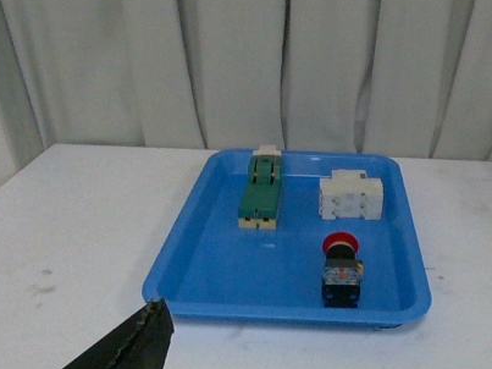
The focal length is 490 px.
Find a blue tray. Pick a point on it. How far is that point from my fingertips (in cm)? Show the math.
Where the fingertips would meet: pixel (358, 306), depth ≈ 10.2 cm
Blue tray: pixel (216, 270), depth ≈ 51.3 cm
Ahead = object depth − fingertip depth = 51.3 − 10.2 = 41.1 cm
Right of the fingertips ≈ -11.3 cm
Down from the fingertips ≈ 4.9 cm
Straight-line distance = √(ahead² + right² + down²) = √(41.1² + (-11.3)² + 4.9²) = 42.9 cm
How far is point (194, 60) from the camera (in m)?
0.672
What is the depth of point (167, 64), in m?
0.667
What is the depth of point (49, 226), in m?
0.571
